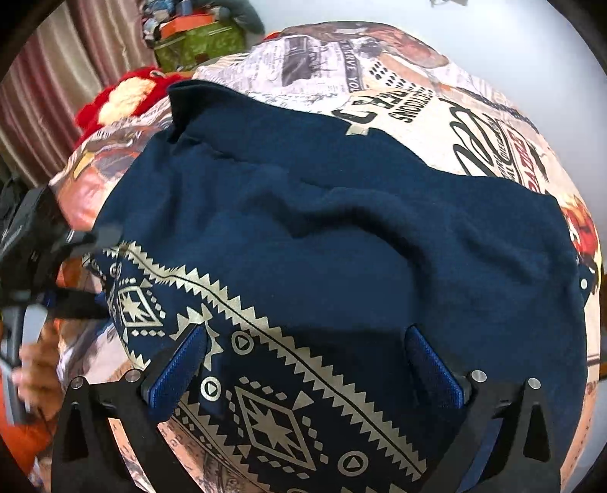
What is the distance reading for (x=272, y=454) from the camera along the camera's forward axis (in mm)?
69

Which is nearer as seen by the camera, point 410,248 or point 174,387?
point 174,387

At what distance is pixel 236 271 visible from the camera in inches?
4.57

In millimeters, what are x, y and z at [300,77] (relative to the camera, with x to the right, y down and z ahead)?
(-6, -280, 317)

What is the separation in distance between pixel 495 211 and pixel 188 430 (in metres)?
0.217

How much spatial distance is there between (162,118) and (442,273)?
0.378 meters

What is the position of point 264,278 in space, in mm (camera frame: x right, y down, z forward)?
(-19, 16, 112)

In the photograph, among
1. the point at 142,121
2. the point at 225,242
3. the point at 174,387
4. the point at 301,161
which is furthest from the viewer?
the point at 142,121

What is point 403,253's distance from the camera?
11.3 cm

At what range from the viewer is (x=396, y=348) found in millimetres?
90

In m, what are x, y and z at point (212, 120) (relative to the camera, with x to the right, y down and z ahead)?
(-0.083, -0.117, 0.183)

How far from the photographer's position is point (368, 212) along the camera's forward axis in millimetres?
122

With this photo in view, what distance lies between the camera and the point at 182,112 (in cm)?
18.2

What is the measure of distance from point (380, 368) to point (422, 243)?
2.58 inches

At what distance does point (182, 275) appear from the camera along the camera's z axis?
4.67 inches

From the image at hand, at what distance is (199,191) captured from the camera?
16.2cm

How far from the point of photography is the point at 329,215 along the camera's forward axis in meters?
0.127

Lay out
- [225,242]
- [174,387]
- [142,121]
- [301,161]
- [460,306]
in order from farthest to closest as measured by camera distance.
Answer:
1. [142,121]
2. [301,161]
3. [225,242]
4. [460,306]
5. [174,387]

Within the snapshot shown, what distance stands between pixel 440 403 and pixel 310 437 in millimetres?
52

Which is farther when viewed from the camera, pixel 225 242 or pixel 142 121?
pixel 142 121

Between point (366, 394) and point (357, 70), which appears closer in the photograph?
point (366, 394)

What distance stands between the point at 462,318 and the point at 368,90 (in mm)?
323

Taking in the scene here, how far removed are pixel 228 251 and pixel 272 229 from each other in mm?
27
